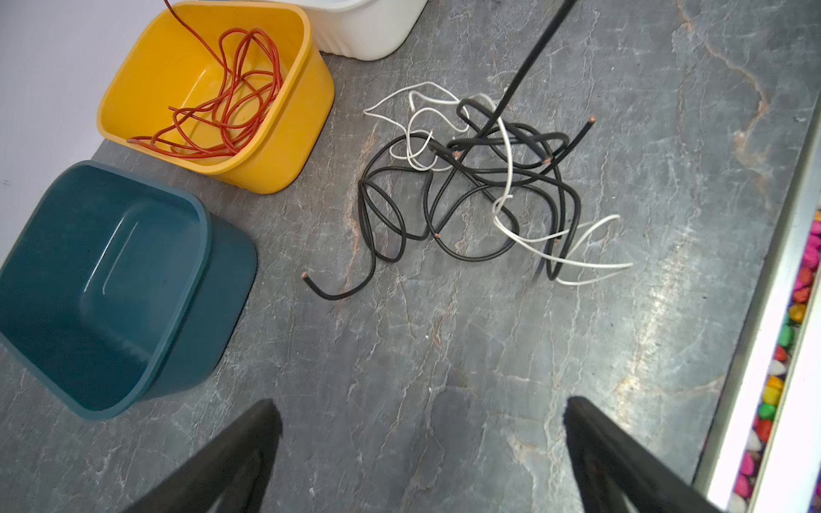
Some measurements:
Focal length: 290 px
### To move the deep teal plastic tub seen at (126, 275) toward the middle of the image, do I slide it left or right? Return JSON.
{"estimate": "right"}

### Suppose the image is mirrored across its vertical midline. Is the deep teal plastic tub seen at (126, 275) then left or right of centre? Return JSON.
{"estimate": "right"}

